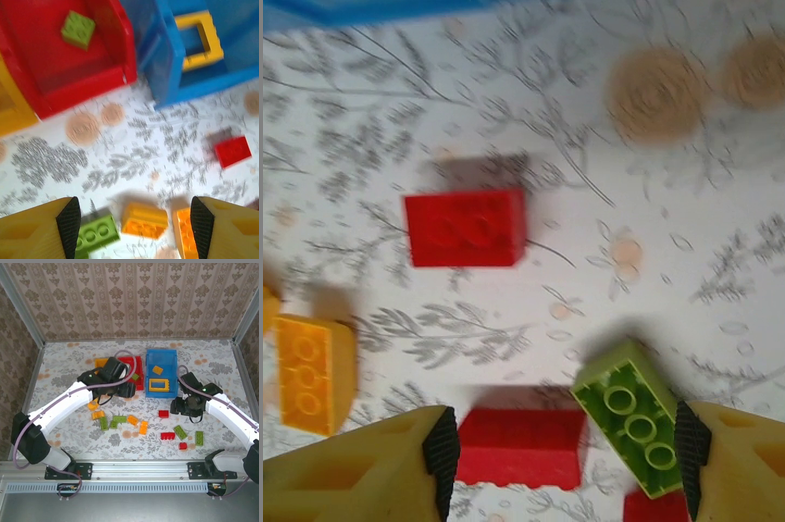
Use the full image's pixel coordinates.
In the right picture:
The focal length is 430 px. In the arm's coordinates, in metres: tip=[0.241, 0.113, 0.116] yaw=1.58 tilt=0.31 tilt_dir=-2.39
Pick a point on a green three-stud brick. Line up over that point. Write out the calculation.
Green three-stud brick: pixel (637, 419)
Spot straight below the gripper: (611, 290)
Offset right in the picture ≈ 0.013 m
Offset up in the picture ≈ -0.056 m
Picture right, in the arm's axes = (cos(yaw), sin(yaw)) = (cos(1.58), sin(1.58)) = (-0.009, 1.000)
Picture up, in the arm's axes = (-sin(yaw), cos(yaw)) = (-1.000, -0.009)
Move = offset right · picture right + offset up · picture up = 0.013 · (-0.009, 1.000) + (-0.056) · (-1.000, -0.009) = (0.056, 0.014) m
New position = tip + move = (0.241, 0.113) + (0.056, 0.014) = (0.297, 0.127) m
Length of the move = √(0.056² + 0.014²) = 0.058 m
Already lined up (within 0.02 m)? 0.058 ≥ 0.02, so no
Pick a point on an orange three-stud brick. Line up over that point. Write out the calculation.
Orange three-stud brick: pixel (315, 373)
Spot straight below the gripper: (611, 290)
Offset right in the picture ≈ -0.148 m
Offset up in the picture ≈ -0.044 m
Picture right, in the arm's axes = (cos(yaw), sin(yaw)) = (cos(1.58), sin(1.58)) = (-0.009, 1.000)
Picture up, in the arm's axes = (-sin(yaw), cos(yaw)) = (-1.000, -0.009)
Move = offset right · picture right + offset up · picture up = -0.148 · (-0.009, 1.000) + (-0.044) · (-1.000, -0.009) = (0.045, -0.148) m
New position = tip + move = (0.241, 0.113) + (0.045, -0.148) = (0.286, -0.035) m
Length of the move = √(0.045² + (-0.148)²) = 0.155 m
Already lined up (within 0.02 m)? 0.155 ≥ 0.02, so no
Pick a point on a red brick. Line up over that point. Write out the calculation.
Red brick: pixel (466, 228)
Spot straight below the gripper: (611, 290)
Offset right in the picture ≈ -0.059 m
Offset up in the picture ≈ 0.031 m
Picture right, in the arm's axes = (cos(yaw), sin(yaw)) = (cos(1.58), sin(1.58)) = (-0.009, 1.000)
Picture up, in the arm's axes = (-sin(yaw), cos(yaw)) = (-1.000, -0.009)
Move = offset right · picture right + offset up · picture up = -0.059 · (-0.009, 1.000) + 0.031 · (-1.000, -0.009) = (-0.030, -0.059) m
New position = tip + move = (0.241, 0.113) + (-0.030, -0.059) = (0.211, 0.054) m
Length of the move = √((-0.030)² + (-0.059)²) = 0.066 m
Already lined up (within 0.02 m)? 0.066 ≥ 0.02, so no
